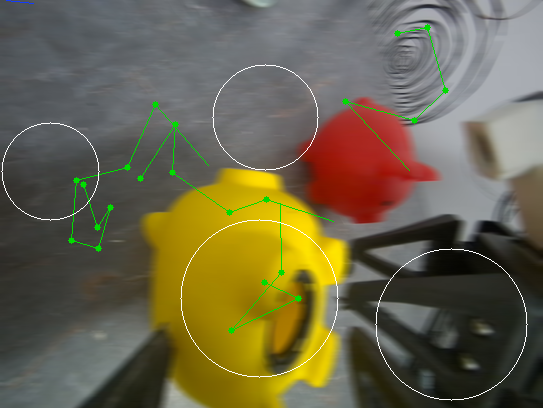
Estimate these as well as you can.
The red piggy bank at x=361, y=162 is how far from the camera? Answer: roughly 222 millimetres
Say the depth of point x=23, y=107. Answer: roughly 125 millimetres
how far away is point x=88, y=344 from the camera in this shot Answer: roughly 126 millimetres
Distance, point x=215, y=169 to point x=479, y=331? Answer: roughly 194 millimetres
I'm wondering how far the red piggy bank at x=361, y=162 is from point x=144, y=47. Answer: roughly 209 millimetres
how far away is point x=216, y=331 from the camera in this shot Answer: roughly 86 millimetres
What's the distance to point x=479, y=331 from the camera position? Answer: roughly 116 millimetres
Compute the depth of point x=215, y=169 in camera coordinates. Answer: roughly 202 millimetres
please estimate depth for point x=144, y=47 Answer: roughly 179 millimetres
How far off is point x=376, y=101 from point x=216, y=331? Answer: roughly 508 millimetres
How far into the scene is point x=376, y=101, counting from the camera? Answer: roughly 472 millimetres
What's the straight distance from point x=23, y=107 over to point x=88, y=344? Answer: roughly 136 millimetres
